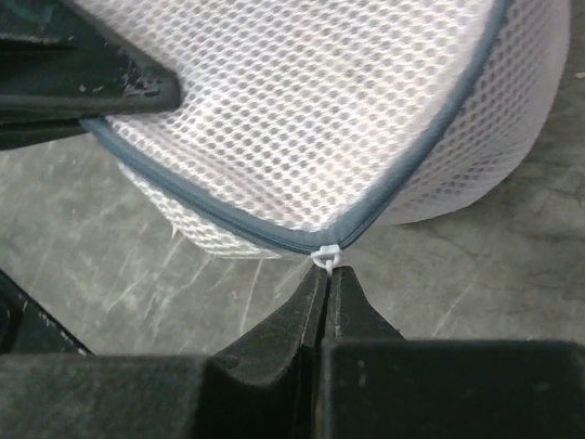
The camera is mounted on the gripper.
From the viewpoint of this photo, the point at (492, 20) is 126 millimetres away.
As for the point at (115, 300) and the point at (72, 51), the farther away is the point at (115, 300).
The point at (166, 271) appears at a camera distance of 325 millimetres.
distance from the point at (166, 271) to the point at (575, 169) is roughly 252 millimetres
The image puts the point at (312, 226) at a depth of 143 millimetres.
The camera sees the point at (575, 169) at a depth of 183 millimetres.
